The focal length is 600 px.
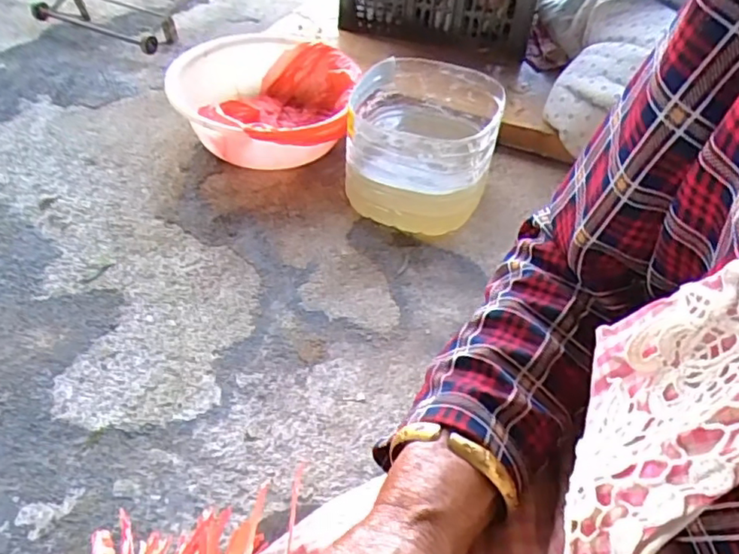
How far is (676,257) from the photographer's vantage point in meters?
0.244

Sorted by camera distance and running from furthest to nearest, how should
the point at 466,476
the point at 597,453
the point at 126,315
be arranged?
the point at 126,315 > the point at 466,476 > the point at 597,453

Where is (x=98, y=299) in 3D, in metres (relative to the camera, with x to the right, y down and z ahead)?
(-0.409, 0.035, 0.899)

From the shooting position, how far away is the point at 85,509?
688 millimetres

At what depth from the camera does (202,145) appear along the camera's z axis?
1140 millimetres

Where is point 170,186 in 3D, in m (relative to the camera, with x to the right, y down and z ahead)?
(-0.362, -0.165, 1.083)

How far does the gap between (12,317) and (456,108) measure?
0.818 meters

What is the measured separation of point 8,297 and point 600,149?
0.883 m

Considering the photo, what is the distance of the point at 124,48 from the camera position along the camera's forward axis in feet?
4.579

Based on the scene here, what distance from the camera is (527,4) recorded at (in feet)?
4.697

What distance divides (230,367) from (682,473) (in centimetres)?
71.5

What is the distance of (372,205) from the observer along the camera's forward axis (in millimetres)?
1030

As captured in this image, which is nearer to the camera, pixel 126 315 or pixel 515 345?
pixel 515 345

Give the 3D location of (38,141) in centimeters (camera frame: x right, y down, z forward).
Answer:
(-63.7, -26.1, 114.6)

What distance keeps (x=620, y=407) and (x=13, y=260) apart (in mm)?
964

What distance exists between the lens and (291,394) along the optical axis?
0.817 metres

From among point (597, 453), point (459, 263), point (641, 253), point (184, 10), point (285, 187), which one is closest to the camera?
point (597, 453)

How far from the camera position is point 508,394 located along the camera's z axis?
28.3 centimetres

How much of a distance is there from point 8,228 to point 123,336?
1.038 ft

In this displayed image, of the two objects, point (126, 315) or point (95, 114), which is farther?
point (95, 114)

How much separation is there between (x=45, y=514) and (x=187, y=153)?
692 mm

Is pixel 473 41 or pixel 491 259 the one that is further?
pixel 473 41

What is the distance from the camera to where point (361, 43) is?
1.332 metres
